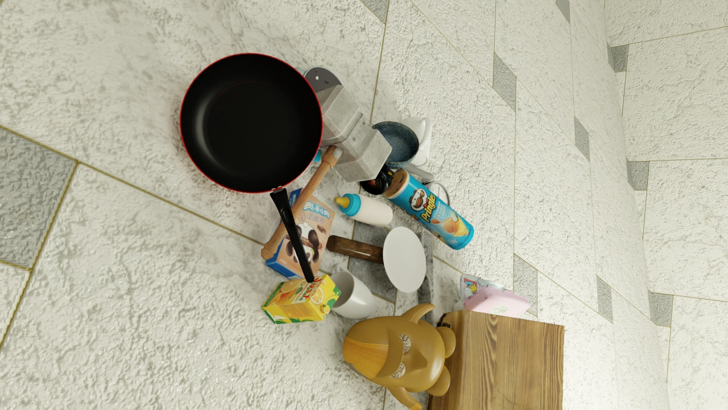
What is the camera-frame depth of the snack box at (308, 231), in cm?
90.6
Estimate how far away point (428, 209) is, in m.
1.107
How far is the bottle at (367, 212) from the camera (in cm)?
102.2
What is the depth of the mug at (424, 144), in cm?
116.8
